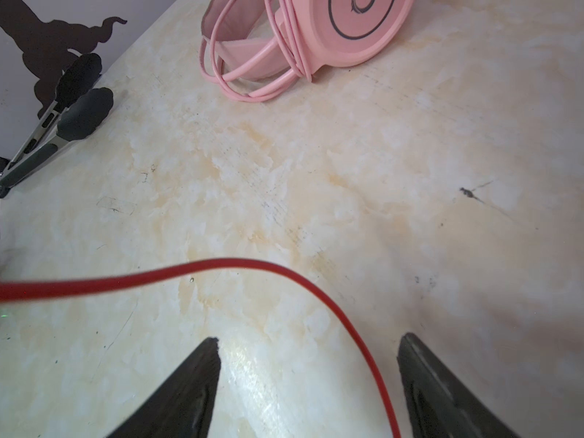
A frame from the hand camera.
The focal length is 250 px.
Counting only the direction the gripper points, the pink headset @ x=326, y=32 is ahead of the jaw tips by fifteen centimetres.
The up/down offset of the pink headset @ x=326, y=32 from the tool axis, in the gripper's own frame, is eleven centimetres up.
